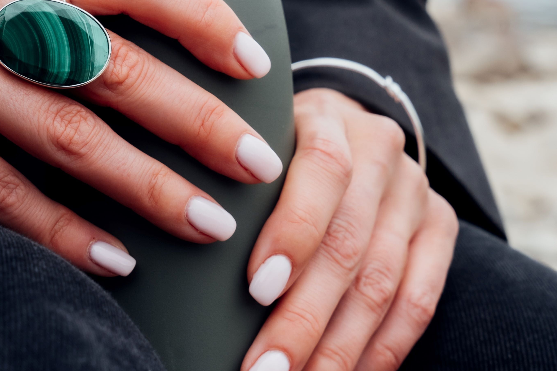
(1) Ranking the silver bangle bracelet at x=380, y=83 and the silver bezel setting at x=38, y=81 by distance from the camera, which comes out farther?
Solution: the silver bangle bracelet
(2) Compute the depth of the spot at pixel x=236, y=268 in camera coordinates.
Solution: approx. 350 mm
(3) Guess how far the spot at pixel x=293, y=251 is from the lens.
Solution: approx. 351 mm
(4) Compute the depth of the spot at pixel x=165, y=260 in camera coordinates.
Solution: approx. 344 mm
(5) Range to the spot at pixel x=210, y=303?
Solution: approx. 345 mm
